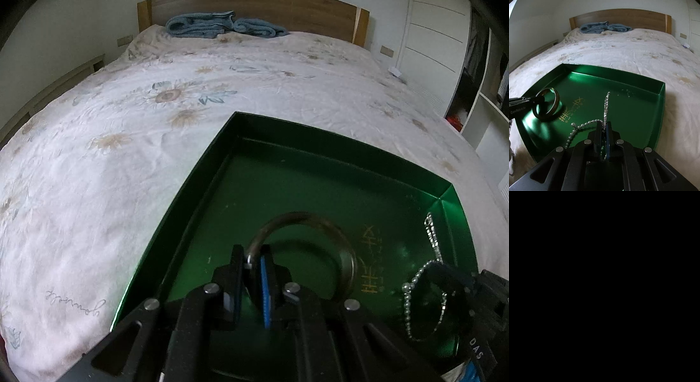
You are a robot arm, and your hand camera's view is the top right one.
When you look at this picture and think about how far things are from the camera, which would you say is nearer, the spot at (526, 80) or the spot at (620, 87)?

The spot at (620, 87).

When you look at this picture and think about how far things are from the camera, which would you say is nearer, the spot at (627, 138) or the spot at (635, 81)?

The spot at (627, 138).

When you look at this picture and think about how far things are from the camera, which would you say is nearer, the spot at (650, 132) or the spot at (619, 61)?

The spot at (650, 132).

Let me know whether the spot at (546, 102) is farther from the camera than 38 cm. Reply YES or NO.

NO.

Between the spot at (526, 80) and the spot at (619, 61), how far is it? Give it in centimeters.

44 cm.

dist the spot at (620, 87) to the spot at (546, 102)? Give it in centimeters.

17 cm.

